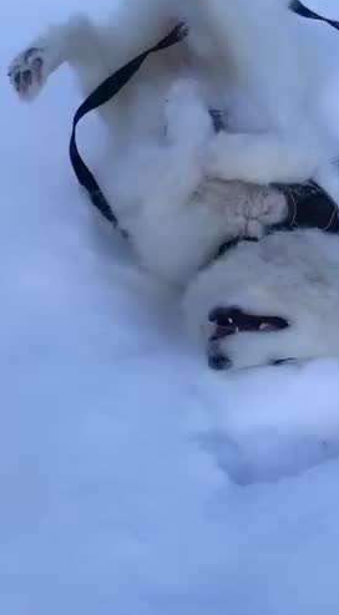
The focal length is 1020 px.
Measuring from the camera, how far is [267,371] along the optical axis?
2.02 meters

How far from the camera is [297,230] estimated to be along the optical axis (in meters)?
2.07

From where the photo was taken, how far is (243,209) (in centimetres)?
209

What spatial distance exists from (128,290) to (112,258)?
10cm

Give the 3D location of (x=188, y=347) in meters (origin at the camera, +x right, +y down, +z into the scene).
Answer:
(0.04, 0.08, 2.08)

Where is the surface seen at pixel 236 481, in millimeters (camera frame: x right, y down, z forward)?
(120, 313, 1815)

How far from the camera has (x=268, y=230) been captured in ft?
6.81

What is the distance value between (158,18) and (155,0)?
4 centimetres

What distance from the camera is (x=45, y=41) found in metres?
2.17

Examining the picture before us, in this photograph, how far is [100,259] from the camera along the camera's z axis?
7.40 ft

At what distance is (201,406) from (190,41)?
0.85 m

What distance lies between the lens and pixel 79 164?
2.18m

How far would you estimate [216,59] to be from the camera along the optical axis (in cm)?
231

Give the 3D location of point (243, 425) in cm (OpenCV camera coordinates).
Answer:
(14, 22, 193)

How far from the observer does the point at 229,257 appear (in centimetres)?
204
